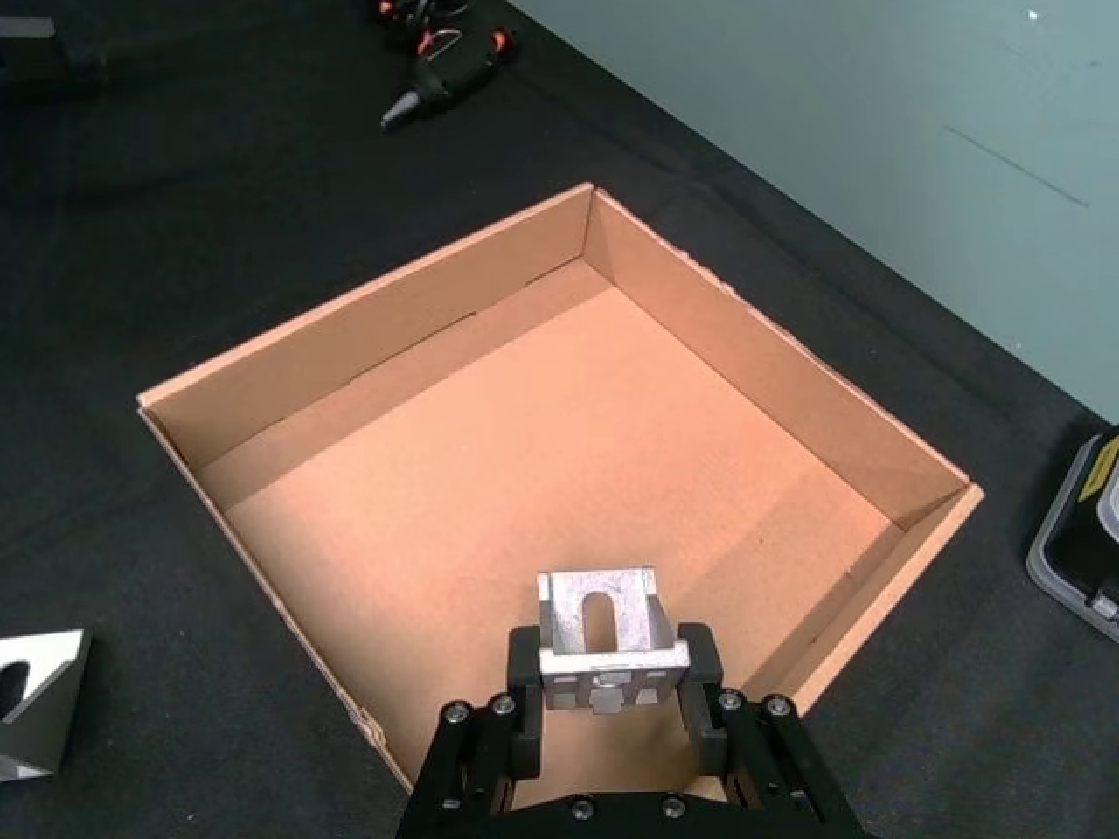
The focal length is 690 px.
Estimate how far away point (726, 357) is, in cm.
29.4
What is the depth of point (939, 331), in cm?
33.8
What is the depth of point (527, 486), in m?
0.257
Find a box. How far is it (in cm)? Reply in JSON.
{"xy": [546, 397], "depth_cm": 28.2}
